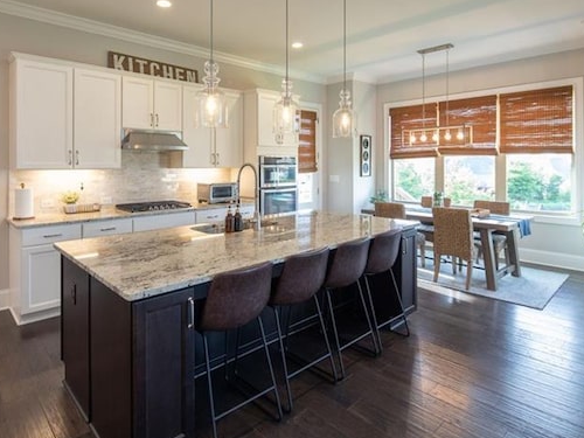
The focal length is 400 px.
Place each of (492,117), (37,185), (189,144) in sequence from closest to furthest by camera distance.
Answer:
(37,185), (189,144), (492,117)

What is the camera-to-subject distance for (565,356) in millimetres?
3198

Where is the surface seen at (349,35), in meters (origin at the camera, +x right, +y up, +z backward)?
(0.69, 2.23, -5.02)

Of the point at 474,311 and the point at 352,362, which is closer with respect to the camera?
the point at 352,362

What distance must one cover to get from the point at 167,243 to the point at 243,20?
2.89 meters

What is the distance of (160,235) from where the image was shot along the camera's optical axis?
2.92 m

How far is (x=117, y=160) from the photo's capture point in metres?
4.31

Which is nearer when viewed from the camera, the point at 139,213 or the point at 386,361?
the point at 386,361

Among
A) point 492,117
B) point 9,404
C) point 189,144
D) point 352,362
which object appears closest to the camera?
point 9,404

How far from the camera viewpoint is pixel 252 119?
217 inches

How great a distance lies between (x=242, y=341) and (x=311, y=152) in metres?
4.79

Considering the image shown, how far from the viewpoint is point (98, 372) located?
2.03m

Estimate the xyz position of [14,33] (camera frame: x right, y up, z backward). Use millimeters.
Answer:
(-2729, 1827, -3820)

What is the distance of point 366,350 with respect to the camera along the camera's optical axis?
3199 millimetres

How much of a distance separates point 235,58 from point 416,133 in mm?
3236

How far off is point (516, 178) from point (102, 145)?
5.78 metres

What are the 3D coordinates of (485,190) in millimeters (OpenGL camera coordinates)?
(3031, 439, -6628)

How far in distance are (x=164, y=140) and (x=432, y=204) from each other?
12.7 feet

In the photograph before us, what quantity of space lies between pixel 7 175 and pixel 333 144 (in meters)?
5.09

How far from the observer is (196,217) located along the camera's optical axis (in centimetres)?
481

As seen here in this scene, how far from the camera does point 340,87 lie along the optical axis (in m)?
7.17

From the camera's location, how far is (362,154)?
7.32 metres
